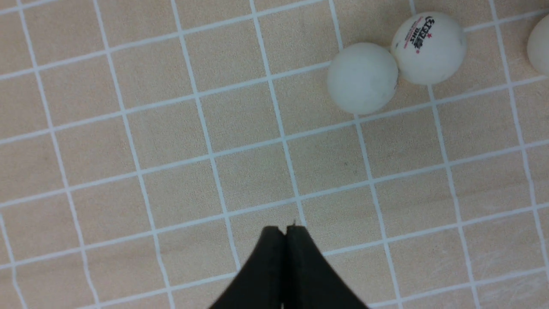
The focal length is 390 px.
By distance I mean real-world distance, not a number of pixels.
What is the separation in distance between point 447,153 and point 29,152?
0.865 ft

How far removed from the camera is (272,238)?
10.4 centimetres

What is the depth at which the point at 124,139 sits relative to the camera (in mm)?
246

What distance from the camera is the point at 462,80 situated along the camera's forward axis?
240mm

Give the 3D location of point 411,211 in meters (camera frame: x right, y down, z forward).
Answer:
(0.085, 0.033, 0.244)

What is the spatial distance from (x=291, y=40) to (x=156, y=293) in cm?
18.2

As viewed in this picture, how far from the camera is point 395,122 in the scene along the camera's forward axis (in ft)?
0.794

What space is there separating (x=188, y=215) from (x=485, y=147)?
0.191 meters

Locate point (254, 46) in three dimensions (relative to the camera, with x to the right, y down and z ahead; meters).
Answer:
(-0.013, -0.070, 0.241)

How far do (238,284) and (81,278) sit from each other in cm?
21.1

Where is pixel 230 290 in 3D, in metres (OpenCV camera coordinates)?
(-0.010, 0.027, 0.081)

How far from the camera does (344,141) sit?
0.243 meters

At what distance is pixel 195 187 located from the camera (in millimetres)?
246

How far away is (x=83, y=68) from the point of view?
24.3 centimetres

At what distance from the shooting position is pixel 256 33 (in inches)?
9.48

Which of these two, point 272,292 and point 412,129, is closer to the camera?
point 272,292

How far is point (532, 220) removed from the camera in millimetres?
244

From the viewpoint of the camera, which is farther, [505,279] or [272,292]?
[505,279]

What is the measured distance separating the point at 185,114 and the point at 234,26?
6.3 centimetres

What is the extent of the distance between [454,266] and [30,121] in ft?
0.929

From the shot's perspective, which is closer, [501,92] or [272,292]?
[272,292]
